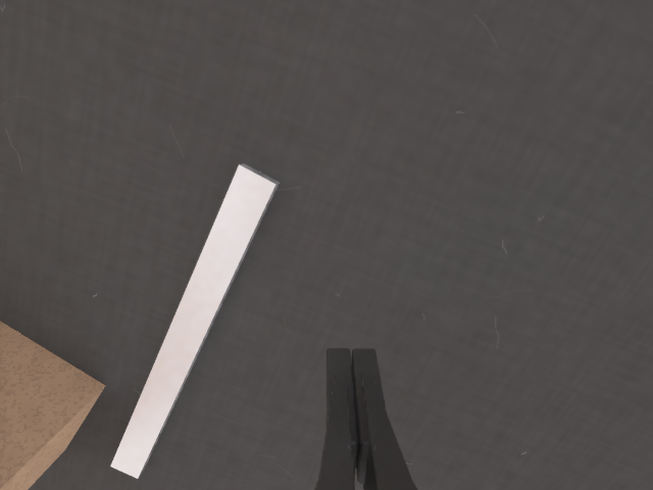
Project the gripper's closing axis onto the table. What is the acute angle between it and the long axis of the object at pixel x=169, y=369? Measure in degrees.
63°
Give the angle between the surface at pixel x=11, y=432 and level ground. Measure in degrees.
90°
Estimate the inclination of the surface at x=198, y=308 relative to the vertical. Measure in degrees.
90°
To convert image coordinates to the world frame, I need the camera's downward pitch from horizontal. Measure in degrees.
73°
